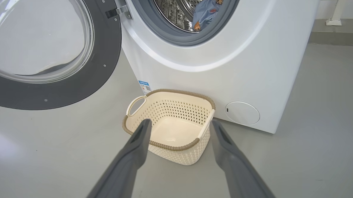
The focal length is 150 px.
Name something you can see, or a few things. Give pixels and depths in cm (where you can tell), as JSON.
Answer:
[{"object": "washing machine door", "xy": [104, 66], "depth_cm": 46.6}, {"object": "basket", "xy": [170, 146]}, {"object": "grey floor", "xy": [44, 171], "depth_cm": 56.1}, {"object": "clothes", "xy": [207, 10], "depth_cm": 42.4}]

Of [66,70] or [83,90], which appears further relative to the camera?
[83,90]

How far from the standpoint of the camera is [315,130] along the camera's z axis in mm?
427

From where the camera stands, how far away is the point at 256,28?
0.294m

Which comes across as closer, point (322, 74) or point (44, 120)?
point (322, 74)

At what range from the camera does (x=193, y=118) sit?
0.551 m

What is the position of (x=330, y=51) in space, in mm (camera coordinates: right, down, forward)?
(797, -246, 732)

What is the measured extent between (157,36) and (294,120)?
516 millimetres

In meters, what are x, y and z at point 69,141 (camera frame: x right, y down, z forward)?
(-0.490, 0.197, 0.659)

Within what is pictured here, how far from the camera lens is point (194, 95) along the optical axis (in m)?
0.494

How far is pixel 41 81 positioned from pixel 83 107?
513 mm

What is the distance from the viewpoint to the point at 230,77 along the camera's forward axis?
0.387m

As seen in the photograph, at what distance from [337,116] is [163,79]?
58.5cm

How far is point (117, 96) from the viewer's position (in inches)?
33.16

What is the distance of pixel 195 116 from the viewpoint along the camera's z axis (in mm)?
539

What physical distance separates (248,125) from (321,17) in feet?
2.676

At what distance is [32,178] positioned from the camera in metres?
0.550

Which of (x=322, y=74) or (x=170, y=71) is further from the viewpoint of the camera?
(x=322, y=74)
